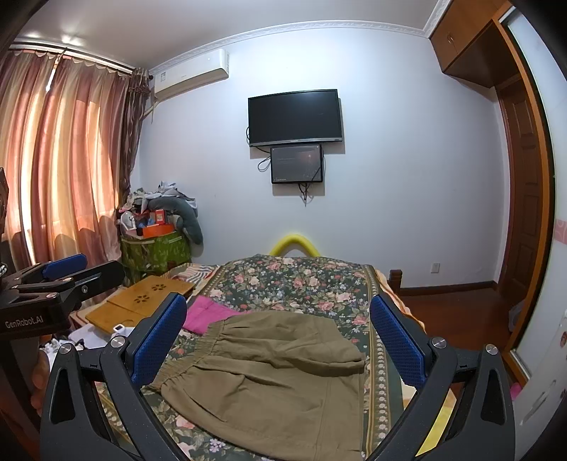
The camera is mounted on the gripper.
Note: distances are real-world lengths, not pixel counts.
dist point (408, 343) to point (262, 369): 15.0 in
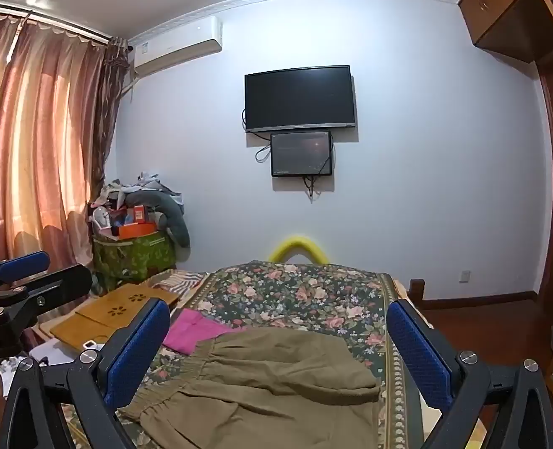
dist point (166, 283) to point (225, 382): 34.8 in
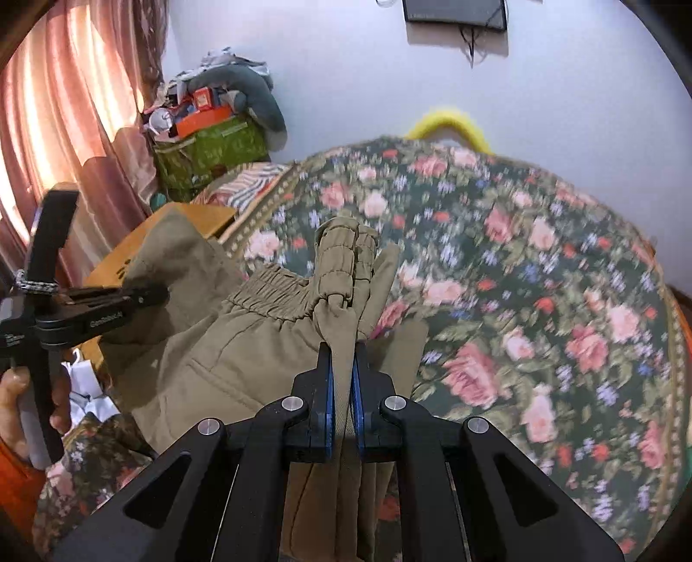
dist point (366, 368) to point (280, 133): 60.7 in
